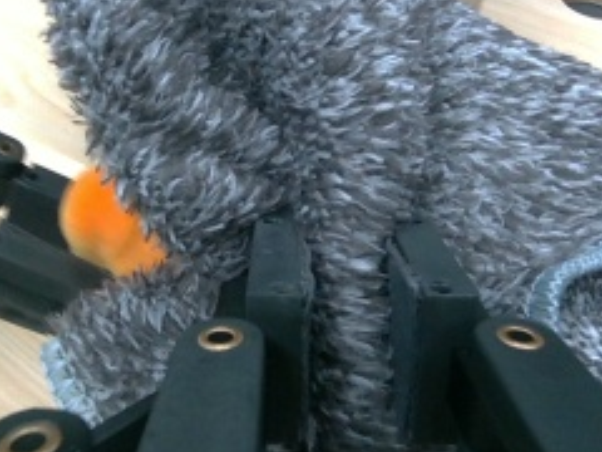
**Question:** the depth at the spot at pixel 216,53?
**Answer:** 10.0 centimeters

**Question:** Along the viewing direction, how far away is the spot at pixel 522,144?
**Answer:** 11.6 centimeters

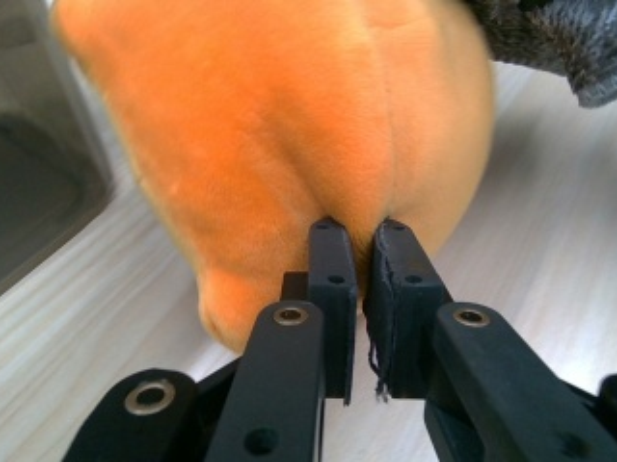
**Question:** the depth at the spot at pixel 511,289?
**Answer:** 17.2 centimeters

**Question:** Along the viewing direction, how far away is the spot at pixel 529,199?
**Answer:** 20.1 centimeters

